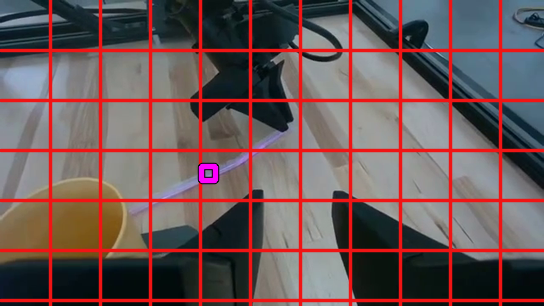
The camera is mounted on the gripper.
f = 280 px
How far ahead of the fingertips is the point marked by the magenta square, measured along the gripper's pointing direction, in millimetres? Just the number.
197
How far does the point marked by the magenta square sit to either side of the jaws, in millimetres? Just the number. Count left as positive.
83
